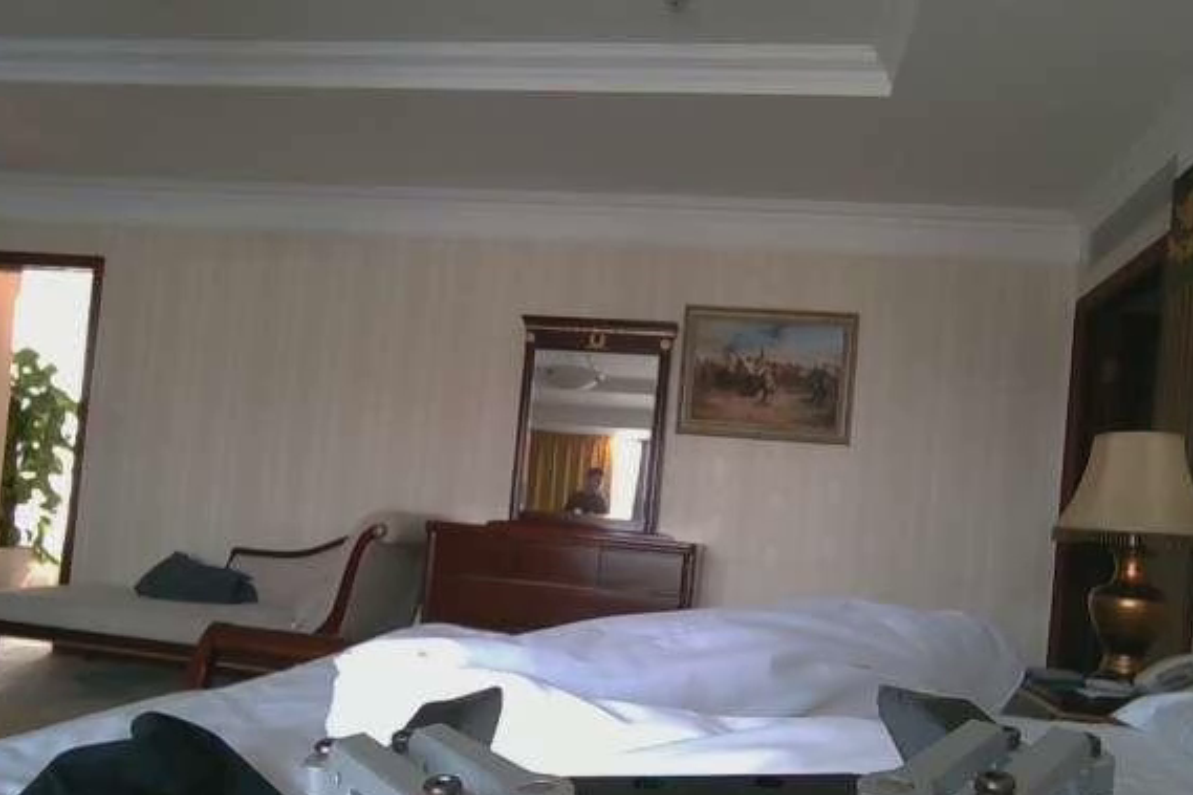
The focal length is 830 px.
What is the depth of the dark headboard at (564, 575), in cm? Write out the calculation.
Real size ≈ 110.3 cm
Edges: (426, 575), (695, 575)
Size in the image = 695 - 426 = 269 px
Distance from the camera = focal length * real size / size in the image = 830 * 110.3 / 269 = 340.3 cm
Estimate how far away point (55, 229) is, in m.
4.127
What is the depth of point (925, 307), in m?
3.573
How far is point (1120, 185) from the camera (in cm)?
306.0
